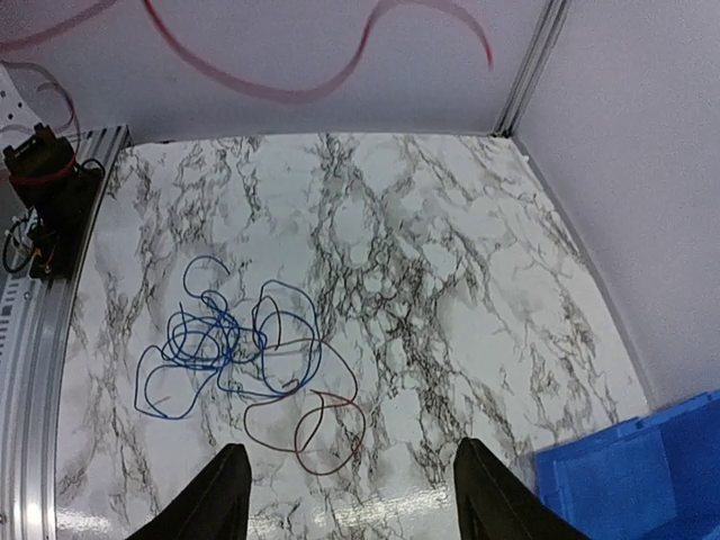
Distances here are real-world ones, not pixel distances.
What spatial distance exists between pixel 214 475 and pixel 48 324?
439 millimetres

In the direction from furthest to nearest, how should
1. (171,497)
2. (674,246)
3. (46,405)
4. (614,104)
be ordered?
1. (614,104)
2. (674,246)
3. (46,405)
4. (171,497)

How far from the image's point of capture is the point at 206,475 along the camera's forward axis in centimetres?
7.5

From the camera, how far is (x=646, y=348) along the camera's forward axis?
425 mm

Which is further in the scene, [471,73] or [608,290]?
[471,73]

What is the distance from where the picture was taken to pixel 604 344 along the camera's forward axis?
0.436 m

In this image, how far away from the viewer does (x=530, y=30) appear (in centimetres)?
54.9

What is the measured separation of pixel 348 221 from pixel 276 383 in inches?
9.08

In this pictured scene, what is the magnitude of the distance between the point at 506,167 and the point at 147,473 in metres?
0.671

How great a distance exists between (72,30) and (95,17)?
4.7 cm

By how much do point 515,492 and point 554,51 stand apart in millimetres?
720

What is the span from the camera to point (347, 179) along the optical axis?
0.549 meters

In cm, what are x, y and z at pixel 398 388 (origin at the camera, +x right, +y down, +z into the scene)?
(4.9, 12.3, 38.2)

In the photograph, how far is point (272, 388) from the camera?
0.366 meters

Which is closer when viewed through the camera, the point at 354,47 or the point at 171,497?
the point at 171,497

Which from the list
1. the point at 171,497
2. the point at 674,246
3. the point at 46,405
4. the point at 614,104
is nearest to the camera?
the point at 171,497

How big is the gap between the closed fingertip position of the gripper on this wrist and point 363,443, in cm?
27.7

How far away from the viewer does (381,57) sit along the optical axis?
22.79 inches

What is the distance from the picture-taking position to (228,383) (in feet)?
1.190

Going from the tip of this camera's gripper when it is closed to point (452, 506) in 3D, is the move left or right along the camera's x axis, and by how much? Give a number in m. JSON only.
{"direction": "right", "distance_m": 0.097}

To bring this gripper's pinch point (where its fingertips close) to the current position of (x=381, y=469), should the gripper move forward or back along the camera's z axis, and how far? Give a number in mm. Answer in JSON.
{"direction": "forward", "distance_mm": 239}

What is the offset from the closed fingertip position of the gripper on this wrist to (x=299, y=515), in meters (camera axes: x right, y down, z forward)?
(-0.047, 0.171, 0.205)

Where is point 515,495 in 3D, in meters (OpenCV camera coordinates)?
(0.034, 0.046, 0.065)

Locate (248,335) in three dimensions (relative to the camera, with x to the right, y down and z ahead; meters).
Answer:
(-0.108, 0.072, 0.395)

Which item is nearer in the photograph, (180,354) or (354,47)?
(180,354)

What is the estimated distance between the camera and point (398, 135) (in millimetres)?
628

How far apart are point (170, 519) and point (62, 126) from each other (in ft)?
2.499
